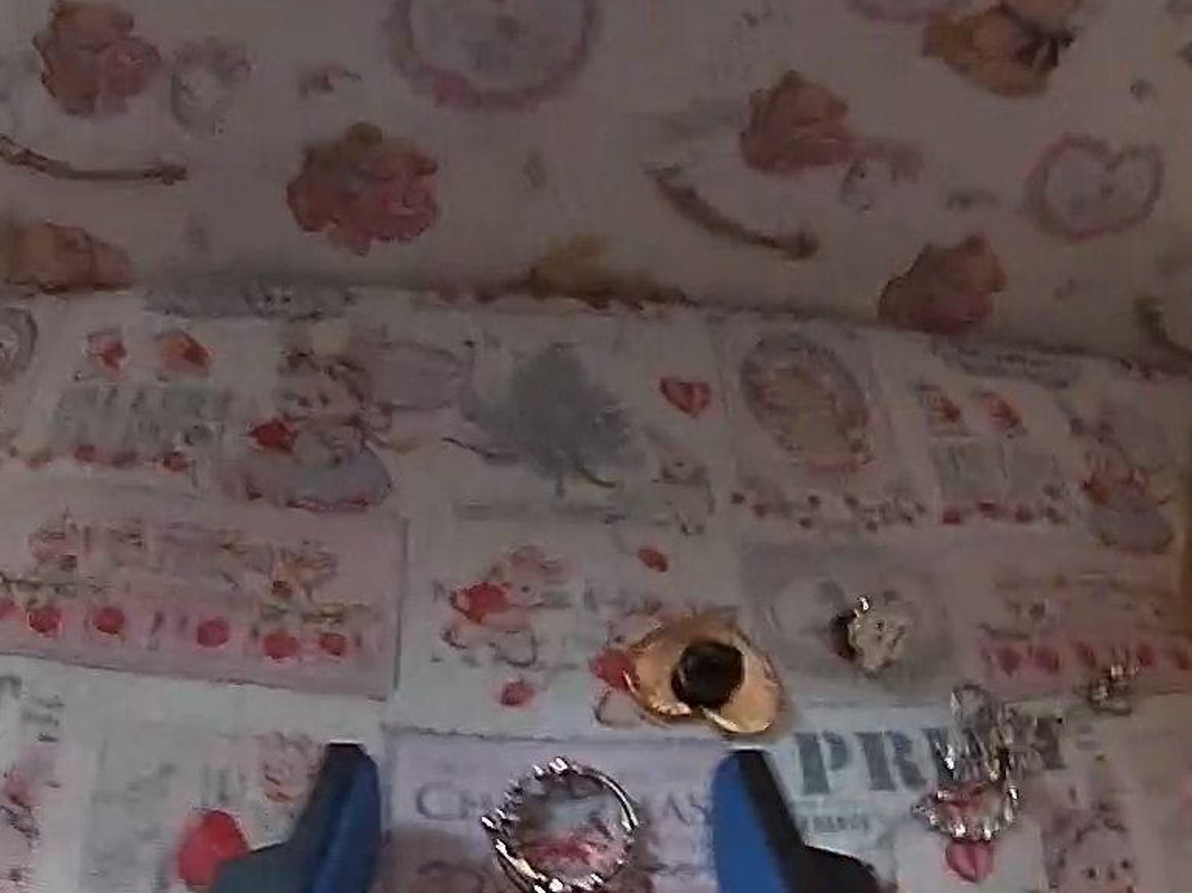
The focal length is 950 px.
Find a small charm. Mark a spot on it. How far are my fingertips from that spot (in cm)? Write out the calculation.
Where the fingertips would meet: at (533, 774), depth ≈ 13.1 cm
Small charm: at (561, 864), depth ≈ 13.0 cm
Forward = object depth − fingertip depth = 13.0 − 13.1 = -0.1 cm
Right of the fingertips ≈ 0.4 cm
Down from the fingertips ≈ 1.3 cm
Straight-line distance = √(forward² + right² + down²) = √((-0.1)² + 0.4² + 1.3²) = 1.4 cm
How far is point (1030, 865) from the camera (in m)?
0.135
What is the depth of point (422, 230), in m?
0.185
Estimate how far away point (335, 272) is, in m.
0.190
